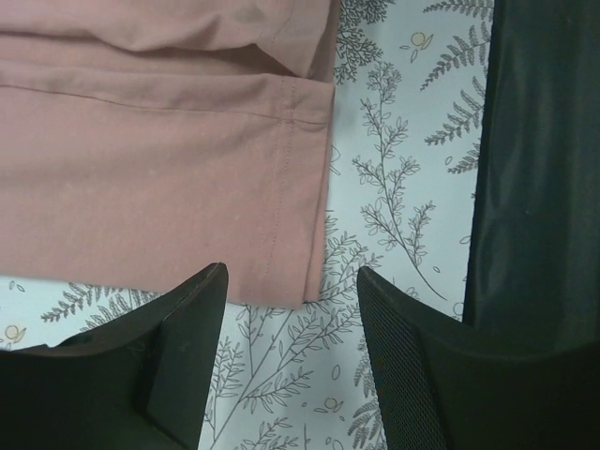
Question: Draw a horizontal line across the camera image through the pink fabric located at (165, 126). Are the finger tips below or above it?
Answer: Below.

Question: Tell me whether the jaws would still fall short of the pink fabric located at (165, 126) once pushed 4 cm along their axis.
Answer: Yes.

